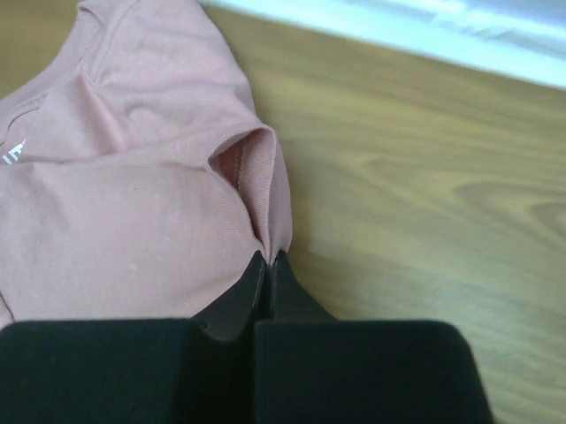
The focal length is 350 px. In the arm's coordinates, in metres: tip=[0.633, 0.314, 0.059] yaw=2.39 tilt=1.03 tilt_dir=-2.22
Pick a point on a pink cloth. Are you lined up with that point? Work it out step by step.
Pink cloth: at (144, 185)
Going straight down, the gripper lands at: (283, 261)
Error right in the image ≈ -0.071 m
Error up in the image ≈ 0.039 m
Image right, in the arm's axes = (cos(yaw), sin(yaw)) = (cos(2.39), sin(2.39)) = (-0.731, 0.683)
Image up, in the arm's axes = (-sin(yaw), cos(yaw)) = (-0.683, -0.731)
Move = error right · image right + error up · image up = -0.071 · (-0.731, 0.683) + 0.039 · (-0.683, -0.731) = (0.025, -0.077) m
Goal = tip + move = (0.633, 0.314) + (0.025, -0.077) = (0.658, 0.237) m
Distance to move = √(0.025² + (-0.077)²) = 0.081 m
Lined up (within 0.02 m)? 0.081 ≥ 0.02, so no
